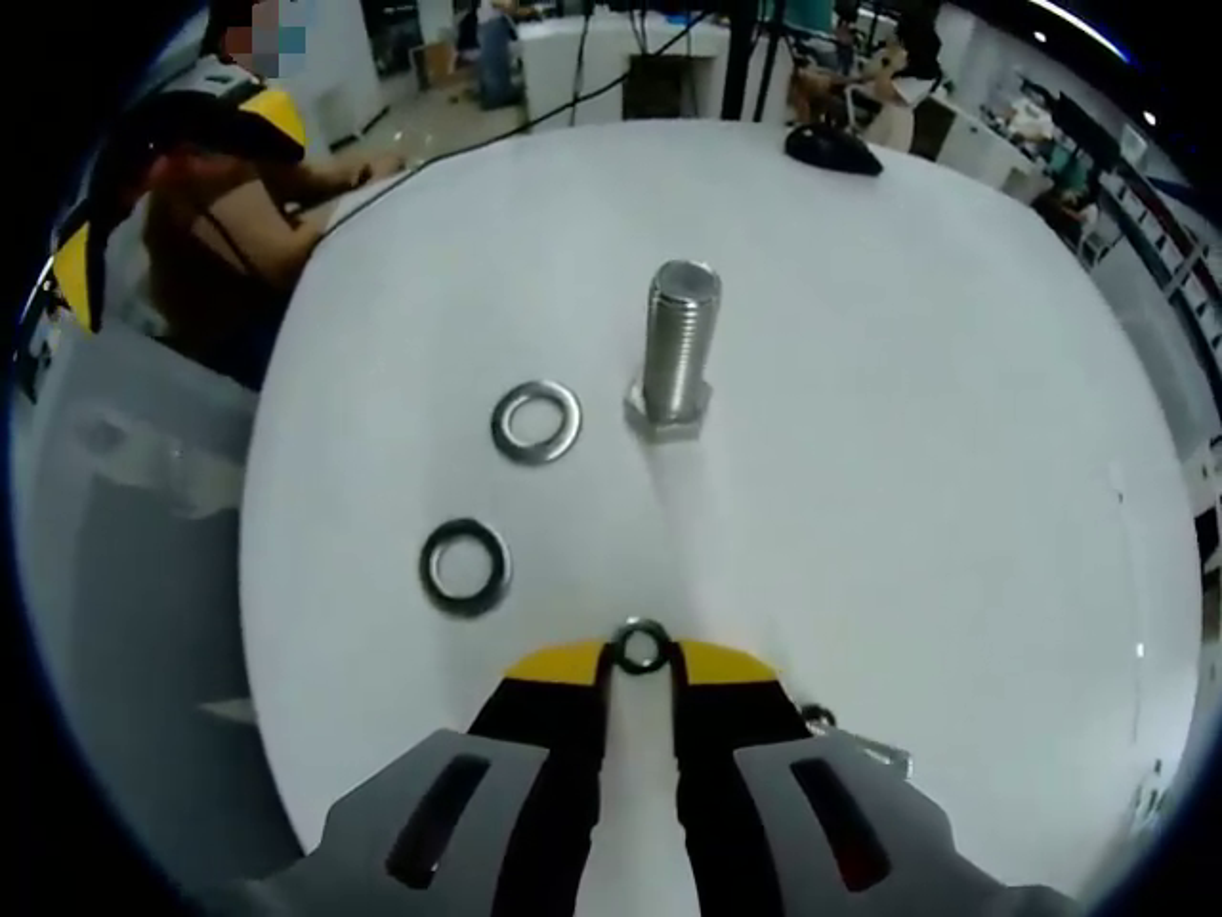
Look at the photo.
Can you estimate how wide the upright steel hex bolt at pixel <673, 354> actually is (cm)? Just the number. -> 1.8
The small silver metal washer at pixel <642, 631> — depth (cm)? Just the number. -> 12.5
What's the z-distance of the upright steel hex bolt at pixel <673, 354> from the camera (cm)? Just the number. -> 11.3
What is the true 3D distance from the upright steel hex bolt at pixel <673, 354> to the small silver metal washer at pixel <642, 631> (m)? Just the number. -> 0.087
